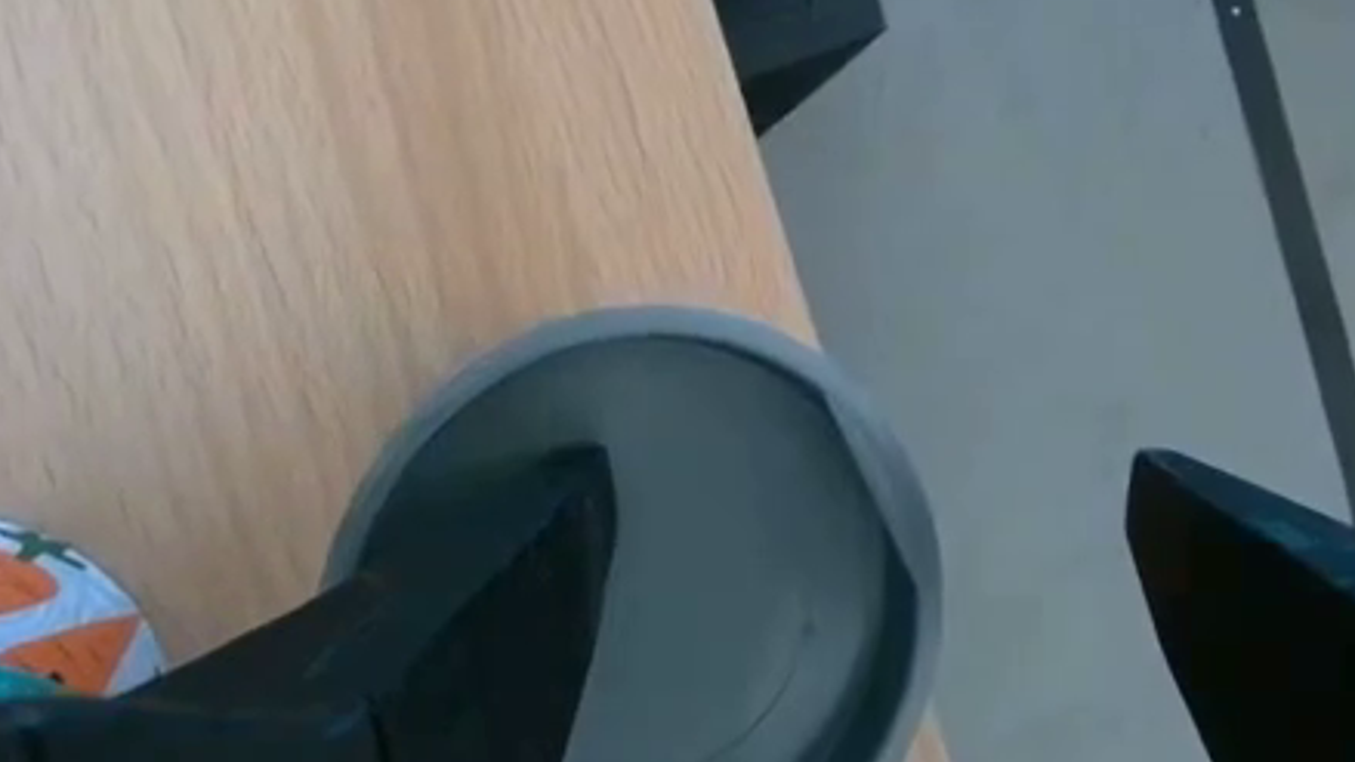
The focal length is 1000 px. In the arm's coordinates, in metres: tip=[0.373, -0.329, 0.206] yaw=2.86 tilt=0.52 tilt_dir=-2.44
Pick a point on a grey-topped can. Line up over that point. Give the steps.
Grey-topped can: pixel (658, 569)
Spot straight below the gripper: (869, 481)
Offset right in the image ≈ -0.022 m
Offset up in the image ≈ -0.010 m
Image right, in the arm's axes = (cos(yaw), sin(yaw)) = (cos(2.86), sin(2.86)) = (-0.961, 0.278)
Image up, in the arm's axes = (-sin(yaw), cos(yaw)) = (-0.278, -0.961)
Move = offset right × image right + offset up × image up = -0.022 × (-0.961, 0.278) + (-0.010) × (-0.278, -0.961) = (0.024, 0.003) m
Goal = tip + move = (0.373, -0.329) + (0.024, 0.003) = (0.397, -0.326) m
Distance to move = √(0.024² + 0.003²) = 0.024 m
Lined up to begin with (within 0.02 m)? 0.024 ≥ 0.02, so no
